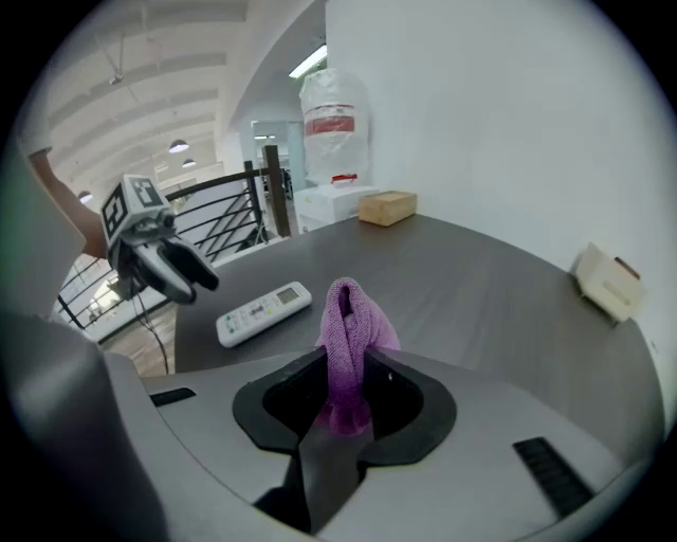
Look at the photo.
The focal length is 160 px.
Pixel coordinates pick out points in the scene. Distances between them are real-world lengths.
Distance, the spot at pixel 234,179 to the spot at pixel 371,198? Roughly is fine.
Roughly 175 cm
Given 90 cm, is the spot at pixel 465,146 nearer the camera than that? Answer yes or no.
Yes
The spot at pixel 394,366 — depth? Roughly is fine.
Roughly 7 cm
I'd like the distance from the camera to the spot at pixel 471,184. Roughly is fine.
Roughly 42 cm
